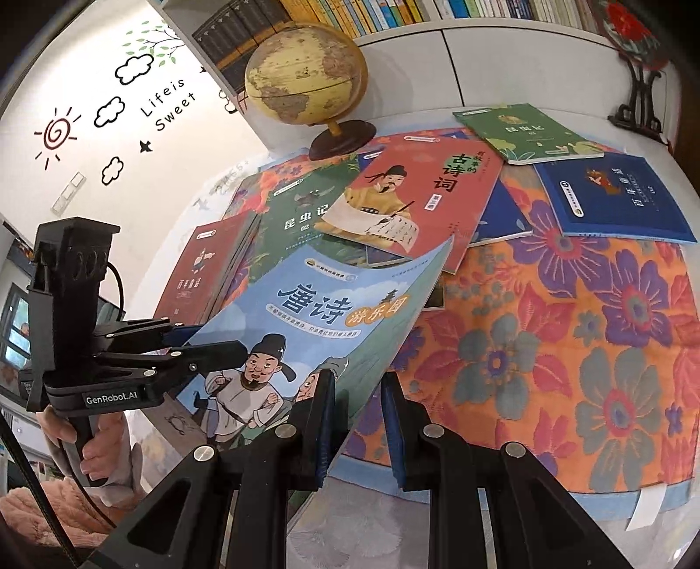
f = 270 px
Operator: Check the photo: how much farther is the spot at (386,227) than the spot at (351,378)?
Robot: roughly 13.3 centimetres
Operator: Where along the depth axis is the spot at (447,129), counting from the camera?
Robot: roughly 34.9 centimetres
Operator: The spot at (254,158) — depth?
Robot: roughly 62.6 centimetres
